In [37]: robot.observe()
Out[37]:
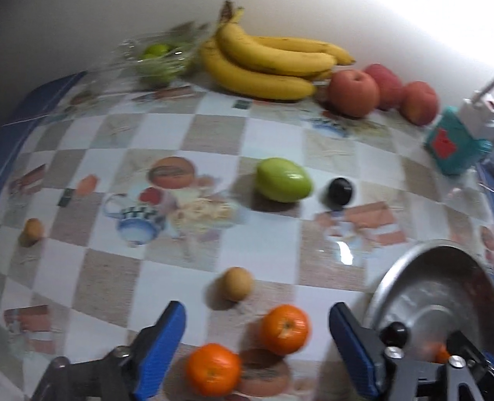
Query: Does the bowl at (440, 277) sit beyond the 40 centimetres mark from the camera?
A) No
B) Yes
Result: A)
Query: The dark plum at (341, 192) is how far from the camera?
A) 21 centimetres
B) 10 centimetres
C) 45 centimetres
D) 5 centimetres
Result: A)
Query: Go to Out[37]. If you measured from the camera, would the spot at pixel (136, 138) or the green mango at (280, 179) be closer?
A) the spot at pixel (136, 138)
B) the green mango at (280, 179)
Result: B)
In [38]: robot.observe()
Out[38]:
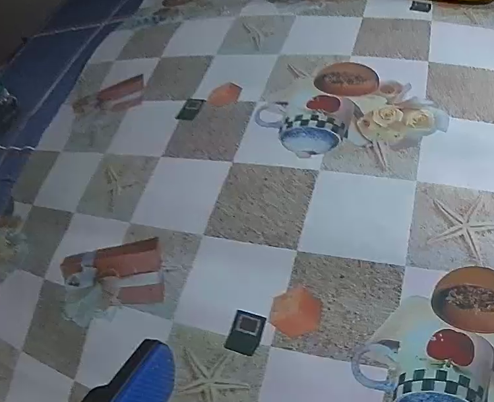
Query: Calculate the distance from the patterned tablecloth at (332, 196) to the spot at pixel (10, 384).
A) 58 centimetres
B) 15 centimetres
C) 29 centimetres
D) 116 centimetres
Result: C)
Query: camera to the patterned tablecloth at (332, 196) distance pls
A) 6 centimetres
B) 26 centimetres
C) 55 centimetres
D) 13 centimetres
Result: B)
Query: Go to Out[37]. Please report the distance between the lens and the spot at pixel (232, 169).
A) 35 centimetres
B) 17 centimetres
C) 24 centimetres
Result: C)
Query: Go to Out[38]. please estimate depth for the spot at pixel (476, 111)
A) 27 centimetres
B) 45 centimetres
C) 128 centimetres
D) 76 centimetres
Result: A)
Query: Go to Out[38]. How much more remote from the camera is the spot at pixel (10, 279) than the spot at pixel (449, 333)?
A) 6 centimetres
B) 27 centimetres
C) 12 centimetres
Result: C)
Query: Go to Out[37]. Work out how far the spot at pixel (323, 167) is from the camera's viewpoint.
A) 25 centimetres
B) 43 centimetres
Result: A)
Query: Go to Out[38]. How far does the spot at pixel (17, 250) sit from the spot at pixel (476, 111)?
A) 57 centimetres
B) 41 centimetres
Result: B)
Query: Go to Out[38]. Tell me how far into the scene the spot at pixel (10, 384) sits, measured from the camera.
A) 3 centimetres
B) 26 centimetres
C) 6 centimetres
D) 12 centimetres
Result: B)
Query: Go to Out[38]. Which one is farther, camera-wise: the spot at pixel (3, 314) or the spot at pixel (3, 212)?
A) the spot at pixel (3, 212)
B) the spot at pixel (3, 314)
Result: A)
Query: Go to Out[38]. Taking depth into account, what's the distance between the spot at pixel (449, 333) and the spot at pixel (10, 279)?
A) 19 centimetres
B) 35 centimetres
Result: B)
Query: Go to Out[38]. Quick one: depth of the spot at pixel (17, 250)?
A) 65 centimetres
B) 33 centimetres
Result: B)
